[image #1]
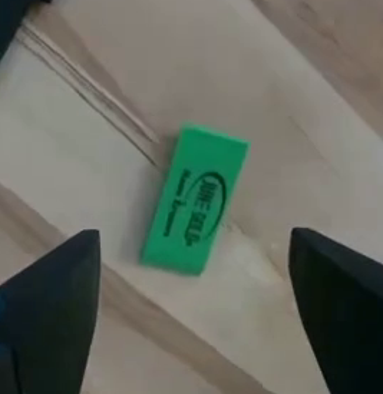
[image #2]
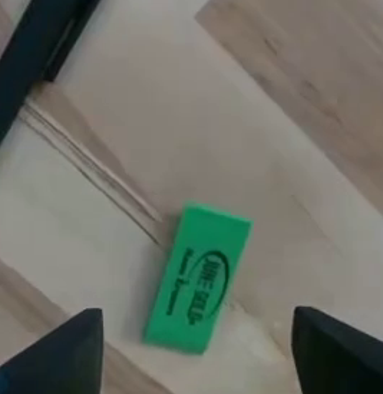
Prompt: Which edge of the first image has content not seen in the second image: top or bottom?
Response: bottom

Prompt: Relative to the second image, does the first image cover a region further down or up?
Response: down

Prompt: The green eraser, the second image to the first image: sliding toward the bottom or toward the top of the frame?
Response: toward the top

